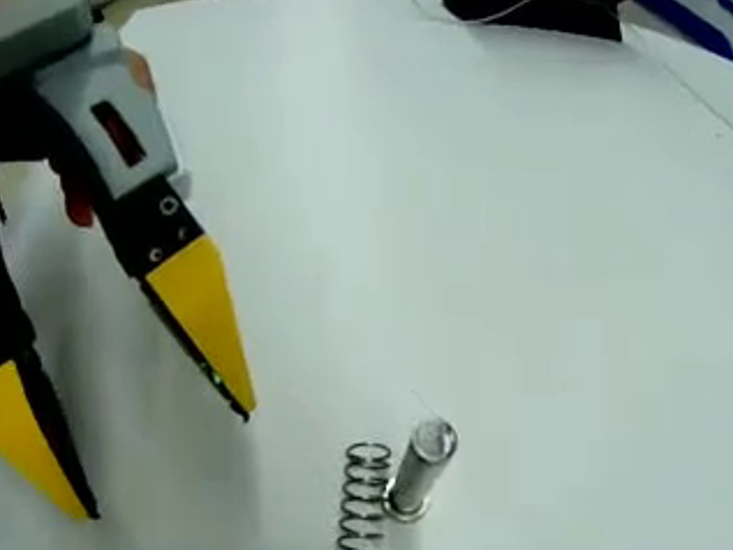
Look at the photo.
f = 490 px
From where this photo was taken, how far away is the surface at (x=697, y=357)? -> about 203 mm
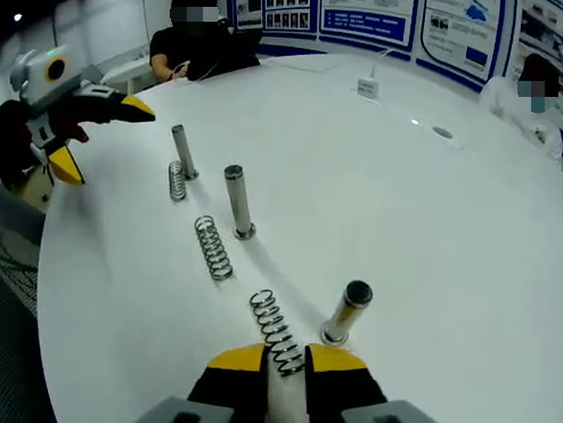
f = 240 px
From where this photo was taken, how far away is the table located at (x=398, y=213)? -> about 195 mm
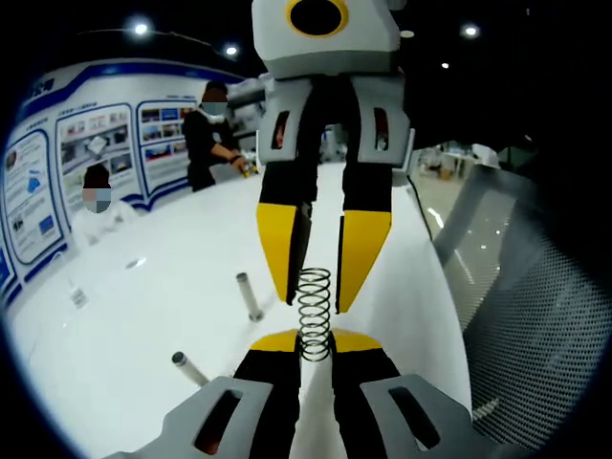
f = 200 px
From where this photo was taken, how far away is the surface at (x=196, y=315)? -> about 210 mm
